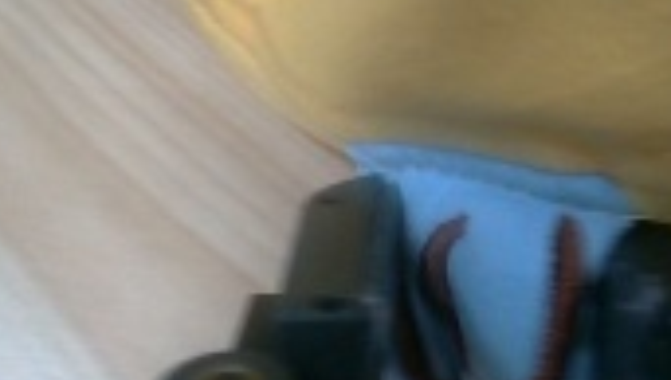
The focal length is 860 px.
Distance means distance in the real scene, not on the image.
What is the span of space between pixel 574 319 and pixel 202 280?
5.9cm

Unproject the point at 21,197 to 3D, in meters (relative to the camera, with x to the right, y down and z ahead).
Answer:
(-0.049, 0.001, 0.138)

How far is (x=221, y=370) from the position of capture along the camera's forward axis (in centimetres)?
7.2

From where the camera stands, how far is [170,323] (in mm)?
123

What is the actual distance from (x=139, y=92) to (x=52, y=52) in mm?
19

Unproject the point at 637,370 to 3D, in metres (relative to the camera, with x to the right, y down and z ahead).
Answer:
(0.027, 0.016, 0.074)

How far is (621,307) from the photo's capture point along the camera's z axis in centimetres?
7.8

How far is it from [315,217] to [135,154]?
57mm

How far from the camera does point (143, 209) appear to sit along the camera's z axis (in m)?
0.133

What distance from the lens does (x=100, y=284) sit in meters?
0.128

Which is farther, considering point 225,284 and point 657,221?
point 225,284

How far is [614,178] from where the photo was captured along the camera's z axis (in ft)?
0.285

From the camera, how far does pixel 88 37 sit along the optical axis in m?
0.152

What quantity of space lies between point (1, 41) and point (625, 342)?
12.2cm

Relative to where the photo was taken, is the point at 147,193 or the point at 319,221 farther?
the point at 147,193

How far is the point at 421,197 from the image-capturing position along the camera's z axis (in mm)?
94

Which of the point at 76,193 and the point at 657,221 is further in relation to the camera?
the point at 76,193

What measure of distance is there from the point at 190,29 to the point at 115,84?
1.6cm

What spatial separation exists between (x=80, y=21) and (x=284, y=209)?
2.17 inches

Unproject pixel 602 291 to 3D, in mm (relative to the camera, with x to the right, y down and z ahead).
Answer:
(27, 10, 85)

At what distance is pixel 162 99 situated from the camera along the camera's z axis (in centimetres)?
14.3
